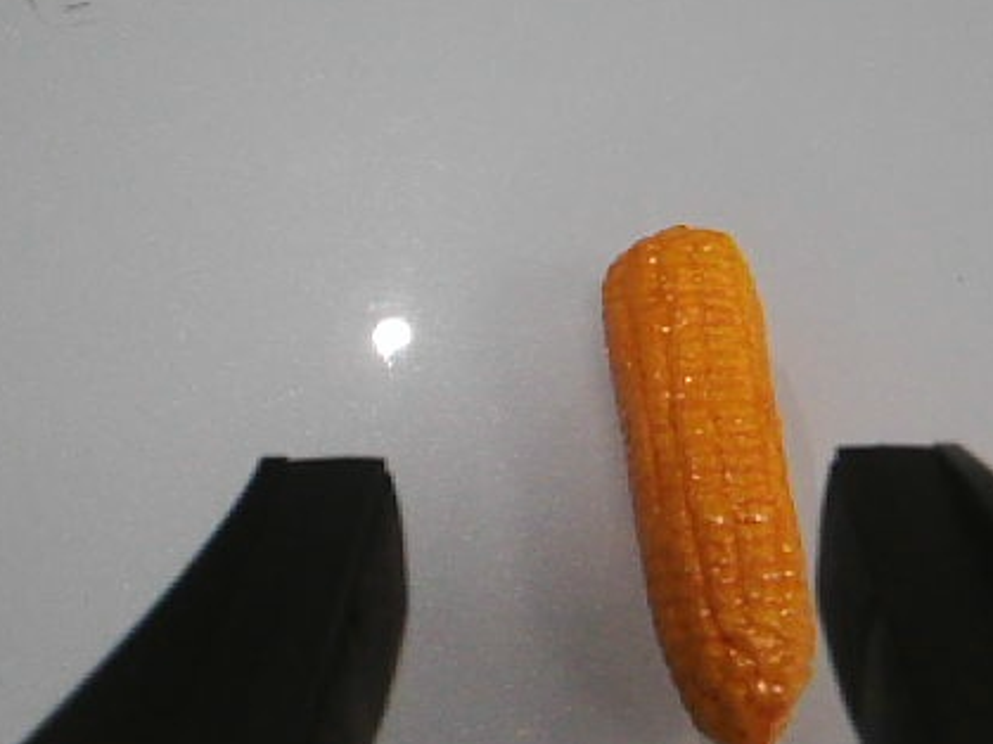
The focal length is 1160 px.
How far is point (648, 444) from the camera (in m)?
0.293
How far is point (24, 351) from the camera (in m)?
0.367
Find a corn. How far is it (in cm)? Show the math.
Position in the image: (719, 534)
Edges: (636, 509), (788, 483)
Size in pixels = sqrt((788 - 636)^2 + (509 - 483)^2) = 154 px
Physical size ≈ 3.8 cm
Distance from the camera = focal length * physical size / size in pixels = 1160 * 3.8 / 154 = 28.6 cm
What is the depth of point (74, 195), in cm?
40.3
